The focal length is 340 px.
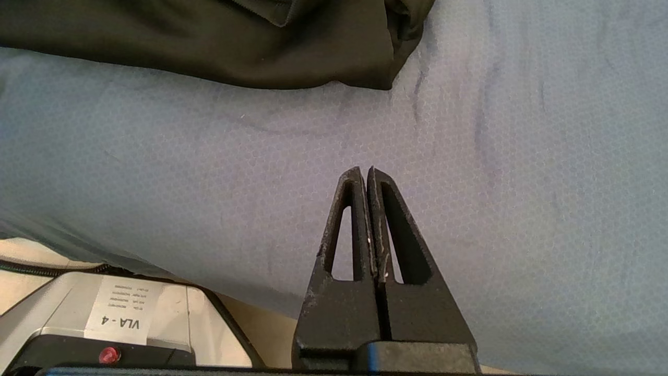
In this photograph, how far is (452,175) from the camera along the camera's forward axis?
309 millimetres

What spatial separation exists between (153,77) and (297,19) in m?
0.154

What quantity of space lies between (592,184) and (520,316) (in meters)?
0.141

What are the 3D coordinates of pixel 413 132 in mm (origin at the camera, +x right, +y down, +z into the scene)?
(74, -54, 320)

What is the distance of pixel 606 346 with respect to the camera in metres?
0.307

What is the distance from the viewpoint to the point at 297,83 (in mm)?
314

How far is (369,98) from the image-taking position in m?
0.328

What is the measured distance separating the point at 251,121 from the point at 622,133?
0.363m

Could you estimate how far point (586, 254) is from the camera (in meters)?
0.297

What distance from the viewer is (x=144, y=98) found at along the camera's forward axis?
12.84 inches

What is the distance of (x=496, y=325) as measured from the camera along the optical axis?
1.014 ft

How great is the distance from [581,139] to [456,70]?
5.42 inches

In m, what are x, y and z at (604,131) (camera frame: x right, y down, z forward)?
(0.264, -0.057, 0.327)

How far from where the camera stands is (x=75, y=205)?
1.086 ft

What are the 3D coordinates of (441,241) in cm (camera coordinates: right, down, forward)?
(9.3, 4.5, 29.5)

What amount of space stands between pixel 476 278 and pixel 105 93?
394mm

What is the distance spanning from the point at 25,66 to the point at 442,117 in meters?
0.422

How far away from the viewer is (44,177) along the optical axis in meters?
0.323
